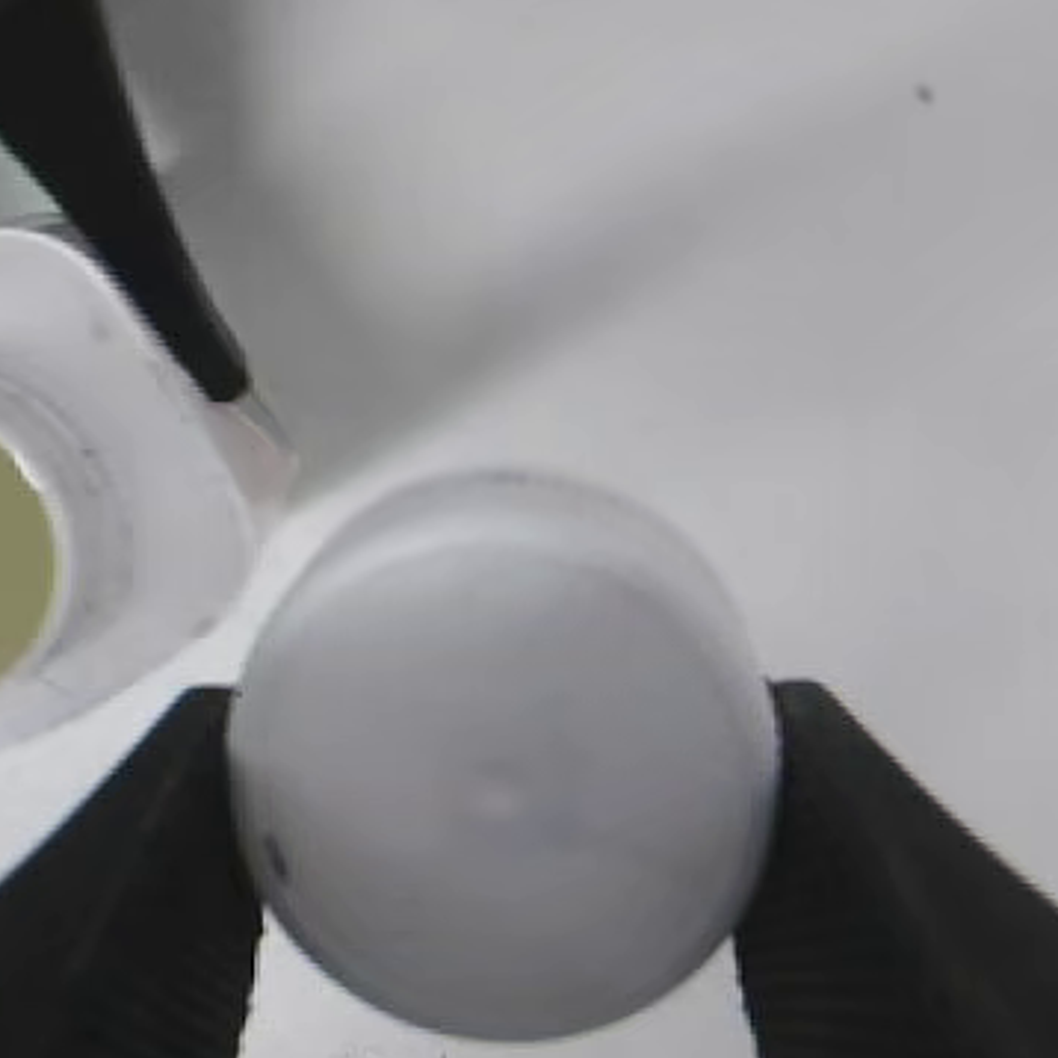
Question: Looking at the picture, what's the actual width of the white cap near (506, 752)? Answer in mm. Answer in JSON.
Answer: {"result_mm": 39}

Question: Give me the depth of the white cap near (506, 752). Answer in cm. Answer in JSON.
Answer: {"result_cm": 10.3}

